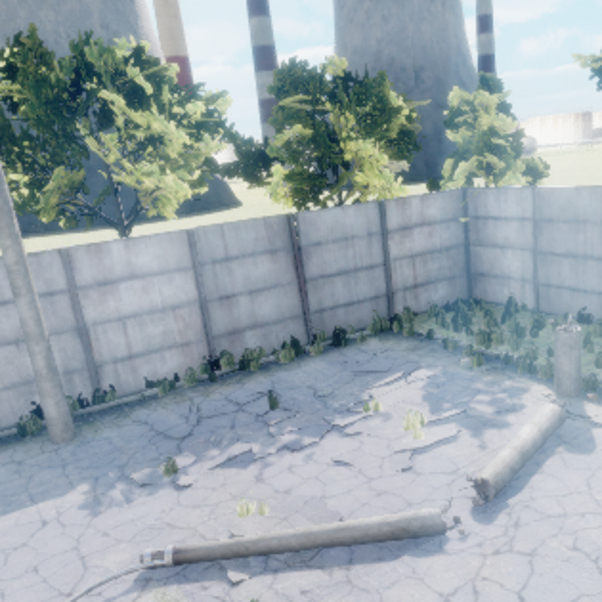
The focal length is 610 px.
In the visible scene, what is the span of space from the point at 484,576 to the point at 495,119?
16140 mm

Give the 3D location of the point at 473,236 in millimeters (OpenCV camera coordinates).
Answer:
(5727, -2083, 19756)

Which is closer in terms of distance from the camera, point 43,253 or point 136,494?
point 136,494

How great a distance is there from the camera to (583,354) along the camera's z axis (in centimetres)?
1393

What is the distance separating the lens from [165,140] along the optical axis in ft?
67.0

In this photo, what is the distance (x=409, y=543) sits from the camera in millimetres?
7909

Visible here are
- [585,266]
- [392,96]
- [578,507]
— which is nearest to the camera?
[578,507]

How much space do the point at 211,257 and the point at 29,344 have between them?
5.06 m

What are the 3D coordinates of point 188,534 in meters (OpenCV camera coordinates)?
(-1.61, 3.45, 9.00)

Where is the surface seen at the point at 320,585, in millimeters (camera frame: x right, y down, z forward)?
(262, 3562, 7388)

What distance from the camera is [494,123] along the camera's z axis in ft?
65.0

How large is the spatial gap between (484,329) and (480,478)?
29.6ft

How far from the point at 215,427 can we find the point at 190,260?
4.73 m

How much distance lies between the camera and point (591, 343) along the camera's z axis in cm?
1383

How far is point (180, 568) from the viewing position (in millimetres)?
8211

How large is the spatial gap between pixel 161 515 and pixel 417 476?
408cm

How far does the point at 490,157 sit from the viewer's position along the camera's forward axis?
19745mm

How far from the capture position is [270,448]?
1134 cm

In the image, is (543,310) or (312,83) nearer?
(543,310)

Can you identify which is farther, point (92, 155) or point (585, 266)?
point (92, 155)

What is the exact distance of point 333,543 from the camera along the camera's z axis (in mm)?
7986

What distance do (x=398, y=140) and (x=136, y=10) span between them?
71224 mm

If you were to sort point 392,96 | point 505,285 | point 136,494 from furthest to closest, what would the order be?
point 392,96, point 505,285, point 136,494
